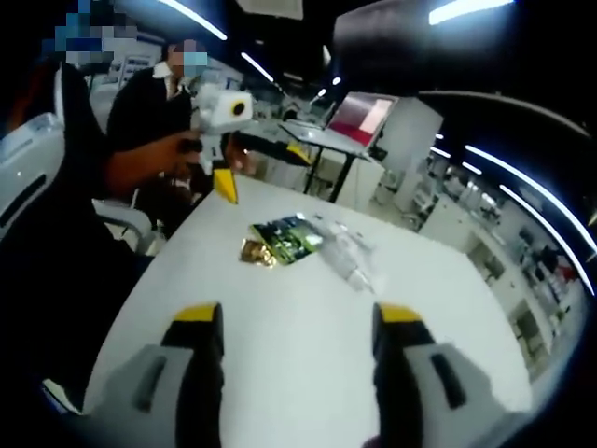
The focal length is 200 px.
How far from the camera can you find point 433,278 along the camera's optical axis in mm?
455

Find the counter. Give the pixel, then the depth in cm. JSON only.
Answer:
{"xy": [298, 345], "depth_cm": 21.8}

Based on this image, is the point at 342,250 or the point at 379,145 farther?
the point at 379,145

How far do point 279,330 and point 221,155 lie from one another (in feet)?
0.81

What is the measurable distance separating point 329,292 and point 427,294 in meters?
0.29

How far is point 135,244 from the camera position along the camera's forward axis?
1.294 ft

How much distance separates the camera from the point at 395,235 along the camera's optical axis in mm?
602

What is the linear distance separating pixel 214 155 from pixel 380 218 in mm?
2934

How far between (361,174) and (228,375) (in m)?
2.11

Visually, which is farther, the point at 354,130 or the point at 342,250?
the point at 354,130

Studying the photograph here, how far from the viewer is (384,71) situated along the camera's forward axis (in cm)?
305.4

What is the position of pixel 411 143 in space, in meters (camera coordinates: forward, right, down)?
(3.892, 2.754, -1.870)

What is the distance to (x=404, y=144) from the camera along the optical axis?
154.85 inches

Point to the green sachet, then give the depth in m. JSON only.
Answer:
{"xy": [291, 238], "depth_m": 0.405}

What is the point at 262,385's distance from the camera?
0.16 meters

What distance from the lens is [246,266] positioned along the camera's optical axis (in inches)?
12.06

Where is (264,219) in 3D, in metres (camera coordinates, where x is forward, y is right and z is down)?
(0.434, -0.075, -0.001)

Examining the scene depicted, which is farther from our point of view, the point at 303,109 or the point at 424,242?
the point at 303,109

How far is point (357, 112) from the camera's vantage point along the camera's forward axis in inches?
27.44
